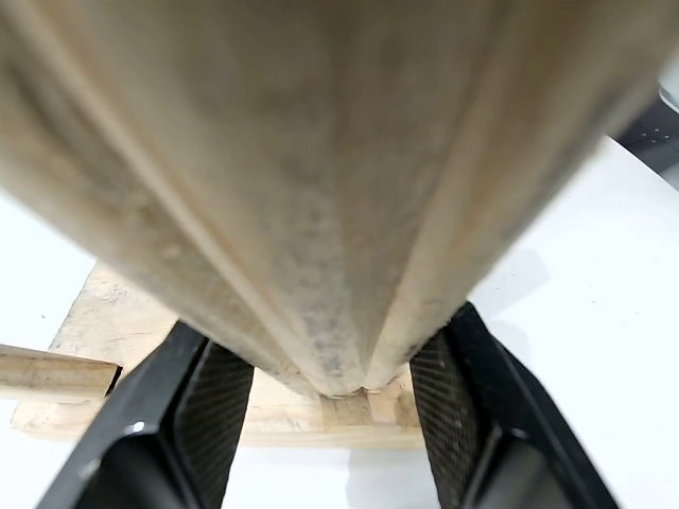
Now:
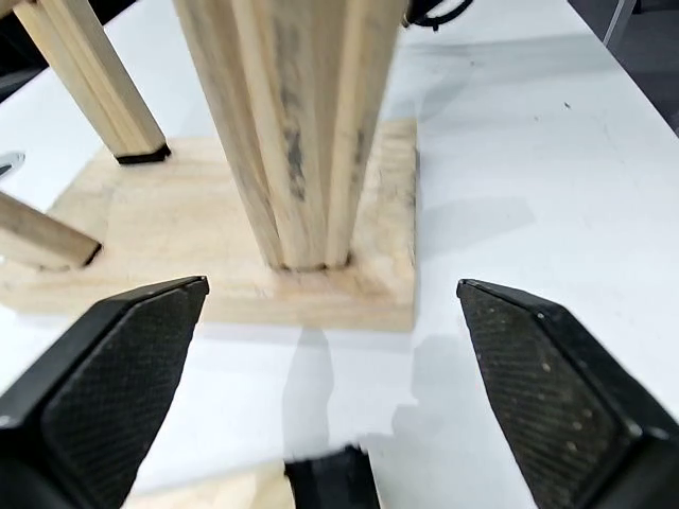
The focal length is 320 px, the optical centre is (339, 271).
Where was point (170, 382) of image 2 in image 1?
on the gripper
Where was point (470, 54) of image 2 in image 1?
hidden
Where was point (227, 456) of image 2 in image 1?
out of view
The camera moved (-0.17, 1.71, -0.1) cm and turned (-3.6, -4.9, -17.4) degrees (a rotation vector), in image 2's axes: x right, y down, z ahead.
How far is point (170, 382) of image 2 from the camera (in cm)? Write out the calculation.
In image 1: it moves with the camera, so can't triangulate
Depth ≈ 7.8 cm
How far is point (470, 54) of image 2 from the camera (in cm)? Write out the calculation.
In image 1: hidden, so can't triangulate
Depth ≈ 28.8 cm
